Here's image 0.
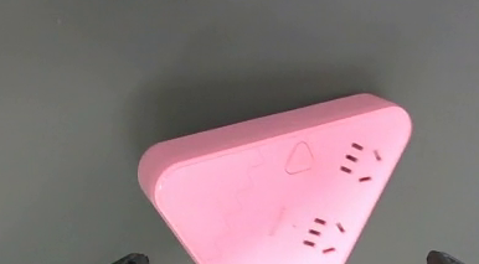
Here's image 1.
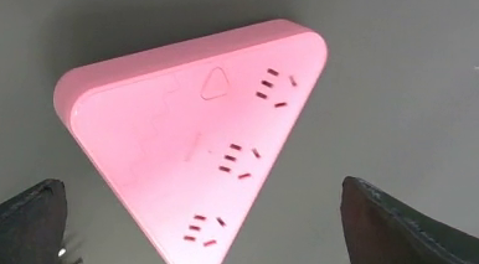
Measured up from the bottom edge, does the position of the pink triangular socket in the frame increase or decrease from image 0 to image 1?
increase
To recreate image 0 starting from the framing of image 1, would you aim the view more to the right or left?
left
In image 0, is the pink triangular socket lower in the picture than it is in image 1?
yes
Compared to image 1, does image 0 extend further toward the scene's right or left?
left
